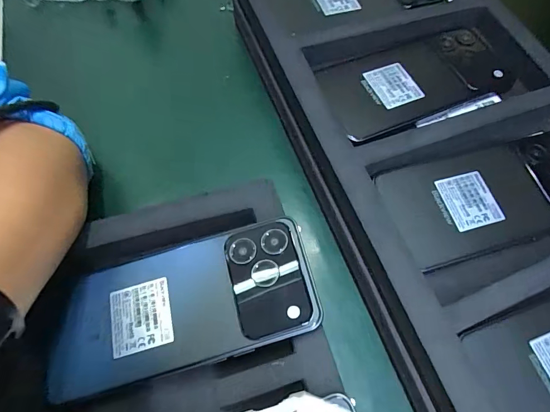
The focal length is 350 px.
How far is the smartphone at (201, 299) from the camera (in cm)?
21.2
